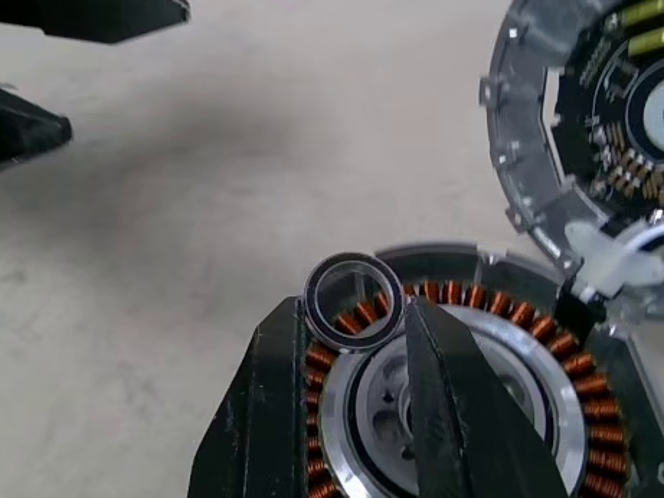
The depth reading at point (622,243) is 12.0 cm.
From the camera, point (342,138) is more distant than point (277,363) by 13.7 cm.
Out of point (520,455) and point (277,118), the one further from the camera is point (277,118).
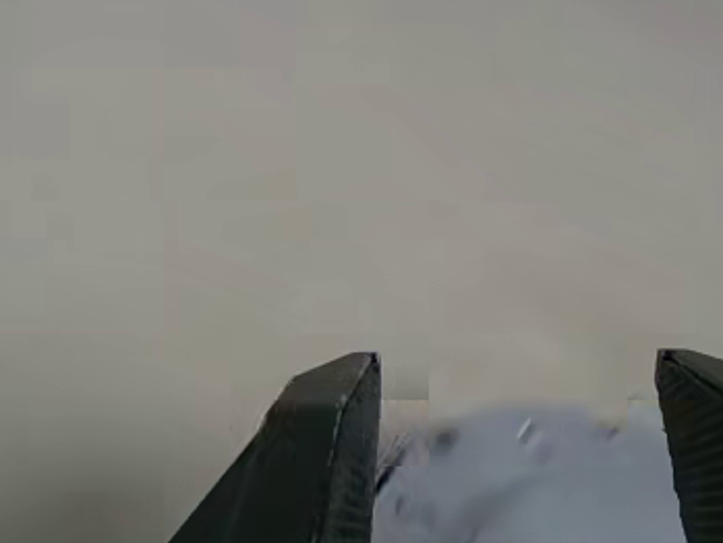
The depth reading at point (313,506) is 6.7 cm.
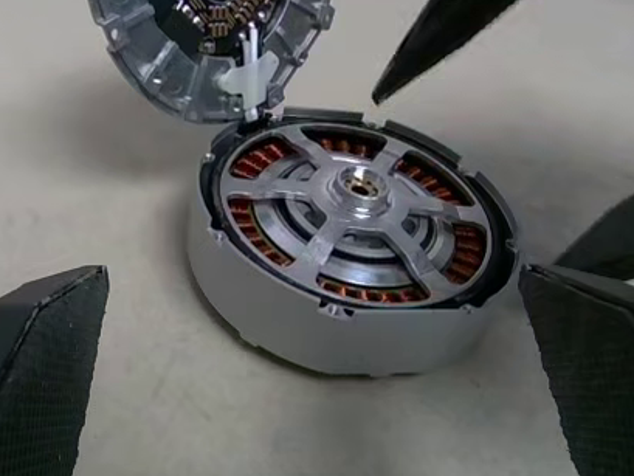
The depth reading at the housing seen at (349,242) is 12.5 cm.
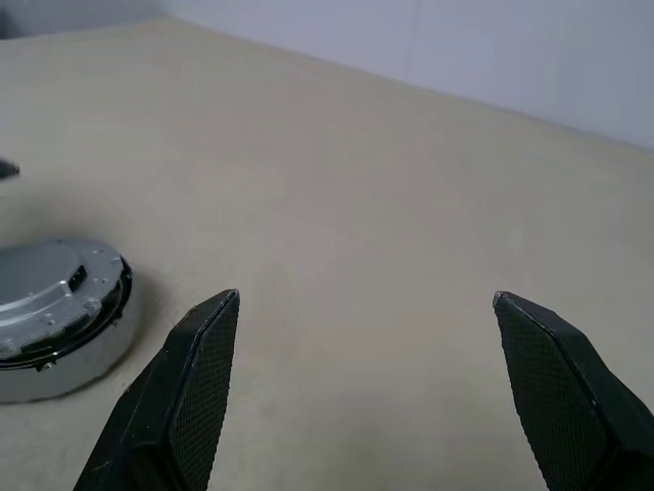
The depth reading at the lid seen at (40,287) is 18.5 cm.
